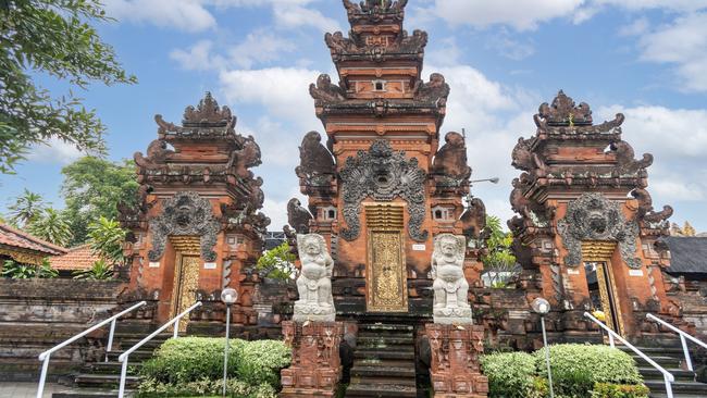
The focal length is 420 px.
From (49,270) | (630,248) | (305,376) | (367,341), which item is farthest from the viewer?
(49,270)

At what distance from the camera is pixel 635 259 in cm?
1070

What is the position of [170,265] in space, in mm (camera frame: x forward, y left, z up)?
(11305, 4971, -1814)

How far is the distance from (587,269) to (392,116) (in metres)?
11.3

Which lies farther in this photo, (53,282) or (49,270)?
(49,270)

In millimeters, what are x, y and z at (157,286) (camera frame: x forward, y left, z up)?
(10859, 5115, -2281)

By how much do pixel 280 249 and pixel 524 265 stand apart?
1398 centimetres

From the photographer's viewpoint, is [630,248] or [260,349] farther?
[630,248]

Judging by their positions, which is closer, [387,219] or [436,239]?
[436,239]

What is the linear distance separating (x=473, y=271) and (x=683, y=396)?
4707mm

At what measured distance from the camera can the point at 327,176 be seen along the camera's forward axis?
11.4m

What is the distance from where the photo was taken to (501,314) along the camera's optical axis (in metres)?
9.95

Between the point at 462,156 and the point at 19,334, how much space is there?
1274 cm

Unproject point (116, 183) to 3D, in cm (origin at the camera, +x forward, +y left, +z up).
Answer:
(3369, 1912, 127)

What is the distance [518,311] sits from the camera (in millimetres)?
10836

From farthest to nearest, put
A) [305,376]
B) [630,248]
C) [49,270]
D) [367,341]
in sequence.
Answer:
[49,270], [630,248], [367,341], [305,376]

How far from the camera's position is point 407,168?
11328 millimetres

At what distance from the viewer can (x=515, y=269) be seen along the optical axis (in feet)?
77.7

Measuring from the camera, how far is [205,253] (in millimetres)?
11078

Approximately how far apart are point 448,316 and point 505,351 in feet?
8.69

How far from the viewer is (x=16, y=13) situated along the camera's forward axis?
739 cm

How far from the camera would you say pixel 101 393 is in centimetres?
755

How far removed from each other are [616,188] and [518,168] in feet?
8.31
